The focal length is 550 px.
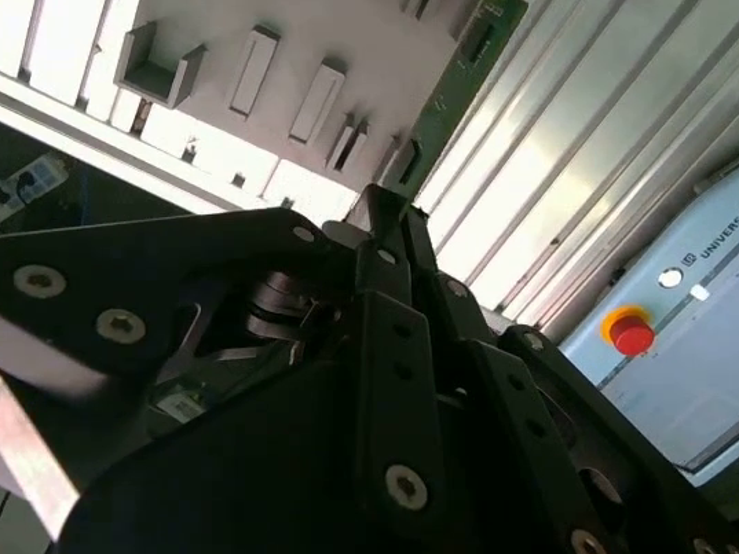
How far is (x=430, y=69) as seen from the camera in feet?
1.139

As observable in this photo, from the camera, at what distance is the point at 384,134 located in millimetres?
370

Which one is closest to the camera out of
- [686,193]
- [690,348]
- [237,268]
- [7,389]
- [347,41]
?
[7,389]

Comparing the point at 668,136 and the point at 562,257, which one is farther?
the point at 562,257

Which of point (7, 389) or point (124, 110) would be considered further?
point (124, 110)

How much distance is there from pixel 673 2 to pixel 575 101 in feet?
0.259

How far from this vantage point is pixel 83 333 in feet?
0.222

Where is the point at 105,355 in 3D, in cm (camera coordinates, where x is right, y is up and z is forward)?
(-3.3, -1.0, 6.7)

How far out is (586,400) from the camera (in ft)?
0.358

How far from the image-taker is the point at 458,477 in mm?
81

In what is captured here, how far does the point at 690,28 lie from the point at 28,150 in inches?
52.54

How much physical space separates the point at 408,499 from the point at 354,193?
35.4 centimetres

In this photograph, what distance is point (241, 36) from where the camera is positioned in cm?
33.4

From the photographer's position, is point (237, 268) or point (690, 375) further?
point (690, 375)

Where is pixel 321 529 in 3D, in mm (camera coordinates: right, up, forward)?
(-5, -29, 63)

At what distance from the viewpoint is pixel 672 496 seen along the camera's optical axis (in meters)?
0.092

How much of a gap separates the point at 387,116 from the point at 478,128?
6.6 cm

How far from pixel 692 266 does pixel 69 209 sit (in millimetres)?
1325

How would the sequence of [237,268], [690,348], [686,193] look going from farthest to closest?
1. [690,348]
2. [686,193]
3. [237,268]

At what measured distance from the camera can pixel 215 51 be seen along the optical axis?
0.340 meters

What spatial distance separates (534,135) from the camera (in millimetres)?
383

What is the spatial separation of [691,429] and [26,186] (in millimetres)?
1377

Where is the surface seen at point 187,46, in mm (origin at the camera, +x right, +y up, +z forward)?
(-116, 148, 338)
